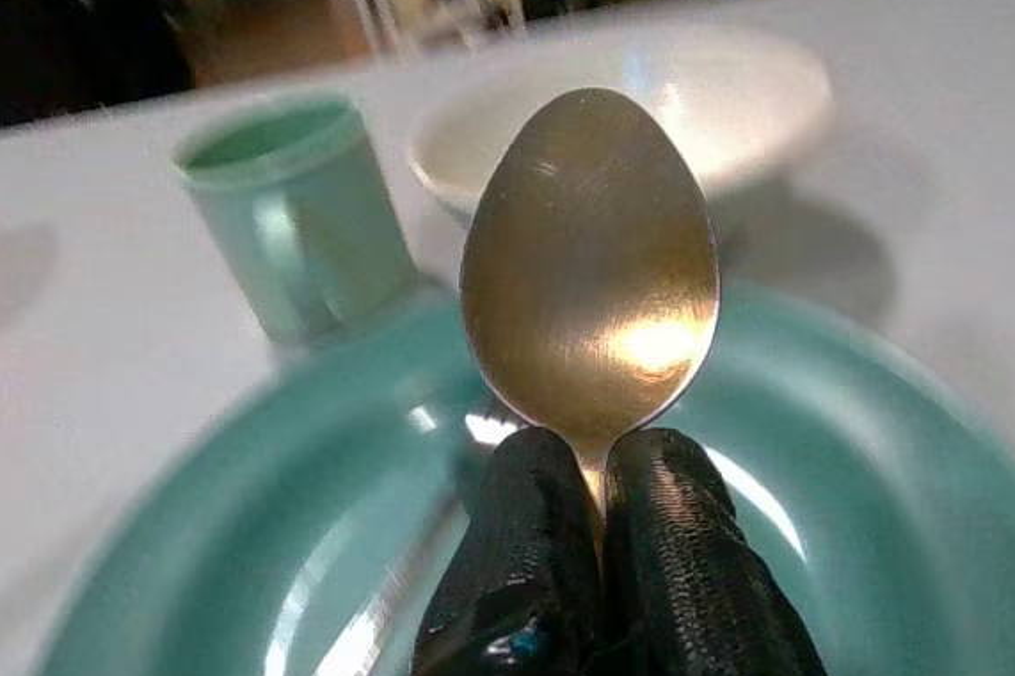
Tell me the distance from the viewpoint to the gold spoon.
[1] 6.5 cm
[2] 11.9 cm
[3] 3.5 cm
[2] 11.9 cm
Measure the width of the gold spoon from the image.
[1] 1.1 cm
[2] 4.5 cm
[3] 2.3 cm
[2] 4.5 cm
